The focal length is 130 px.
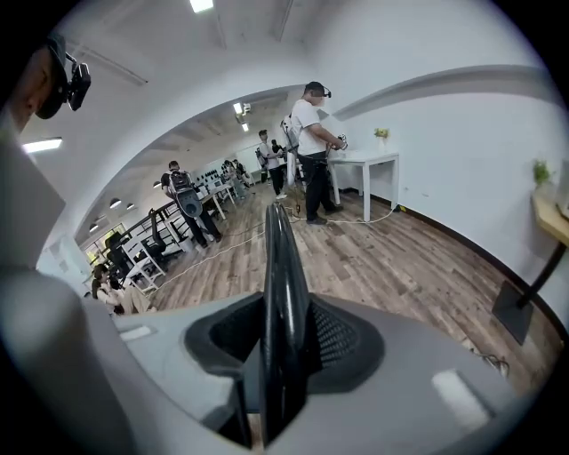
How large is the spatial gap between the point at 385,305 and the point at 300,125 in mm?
1814

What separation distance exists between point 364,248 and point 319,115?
8.136 ft

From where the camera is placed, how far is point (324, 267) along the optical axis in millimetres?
1199

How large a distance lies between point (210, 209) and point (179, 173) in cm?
231.9

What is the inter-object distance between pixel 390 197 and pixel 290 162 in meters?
1.500

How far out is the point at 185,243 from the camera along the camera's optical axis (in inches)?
92.16

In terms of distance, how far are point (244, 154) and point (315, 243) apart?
6.485 metres

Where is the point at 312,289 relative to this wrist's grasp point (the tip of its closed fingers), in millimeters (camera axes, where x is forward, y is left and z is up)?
(928, -232, -468)

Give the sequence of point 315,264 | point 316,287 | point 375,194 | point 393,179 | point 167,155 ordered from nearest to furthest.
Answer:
point 316,287, point 315,264, point 393,179, point 375,194, point 167,155

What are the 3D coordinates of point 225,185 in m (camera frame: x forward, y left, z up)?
(4.605, 2.193, 1.495)

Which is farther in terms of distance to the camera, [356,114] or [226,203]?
[226,203]

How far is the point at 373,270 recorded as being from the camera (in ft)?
3.223

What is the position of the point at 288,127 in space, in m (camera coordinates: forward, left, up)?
(1.382, -0.041, 1.162)

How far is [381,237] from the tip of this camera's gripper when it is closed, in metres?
1.556

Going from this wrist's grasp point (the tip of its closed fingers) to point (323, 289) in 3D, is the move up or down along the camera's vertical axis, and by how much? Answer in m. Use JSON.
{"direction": "down", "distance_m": 0.460}

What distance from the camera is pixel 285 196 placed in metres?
3.505

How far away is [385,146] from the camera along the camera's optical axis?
1.349 meters

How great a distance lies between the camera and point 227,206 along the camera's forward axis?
4.762 meters

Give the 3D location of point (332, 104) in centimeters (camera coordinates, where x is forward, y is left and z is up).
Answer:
(172.7, -80.2, 203.8)

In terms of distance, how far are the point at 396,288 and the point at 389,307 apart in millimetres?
173

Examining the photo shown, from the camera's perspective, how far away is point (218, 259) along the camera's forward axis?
183.1 cm

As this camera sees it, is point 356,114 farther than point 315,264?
Yes

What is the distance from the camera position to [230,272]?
1.513 m

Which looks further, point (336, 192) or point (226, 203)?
point (226, 203)

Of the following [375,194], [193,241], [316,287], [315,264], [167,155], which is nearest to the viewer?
[316,287]

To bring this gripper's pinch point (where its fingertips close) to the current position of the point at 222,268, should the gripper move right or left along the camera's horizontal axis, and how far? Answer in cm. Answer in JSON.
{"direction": "left", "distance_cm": 80.3}

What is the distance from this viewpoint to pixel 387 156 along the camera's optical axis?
4.002 ft
